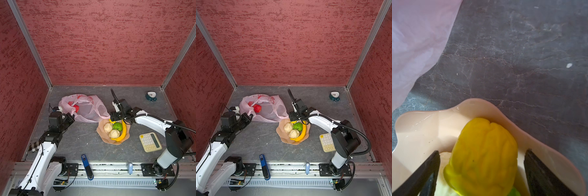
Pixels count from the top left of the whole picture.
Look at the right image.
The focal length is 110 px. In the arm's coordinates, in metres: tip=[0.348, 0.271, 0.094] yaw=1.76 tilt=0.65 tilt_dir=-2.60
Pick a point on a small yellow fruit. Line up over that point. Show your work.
Small yellow fruit: at (484, 169)
Spot straight below the gripper: (479, 158)
Offset right in the image ≈ 0.005 m
Offset up in the image ≈ -0.004 m
Image right, in the arm's axes = (cos(yaw), sin(yaw)) = (cos(1.76), sin(1.76)) = (-0.188, 0.982)
Image up, in the arm's axes = (-sin(yaw), cos(yaw)) = (-0.982, -0.188)
Move = offset right × image right + offset up × image up = 0.005 × (-0.188, 0.982) + (-0.004) × (-0.982, -0.188) = (0.003, 0.006) m
Target = tip + move = (0.348, 0.271) + (0.003, 0.006) = (0.351, 0.277) m
Length of the move = √(0.003² + 0.006²) = 0.007 m
Lined up before the move (within 0.02 m)? 0.007 < 0.02, so yes
